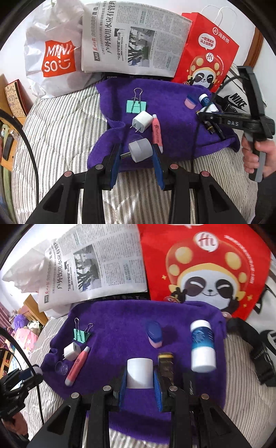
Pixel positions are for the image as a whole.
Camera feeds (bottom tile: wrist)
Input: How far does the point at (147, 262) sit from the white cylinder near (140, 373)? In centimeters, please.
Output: That's roughly 17cm.
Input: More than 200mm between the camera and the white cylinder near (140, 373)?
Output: No
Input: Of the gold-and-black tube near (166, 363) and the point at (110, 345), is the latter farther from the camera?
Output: Yes
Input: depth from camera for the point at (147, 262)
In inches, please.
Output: Roughly 6in from the viewpoint.
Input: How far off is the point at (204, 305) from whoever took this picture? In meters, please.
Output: The camera is 0.15m from the point at (204, 305).
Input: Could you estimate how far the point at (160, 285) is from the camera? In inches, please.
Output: The point at (160, 285) sits about 7in away.
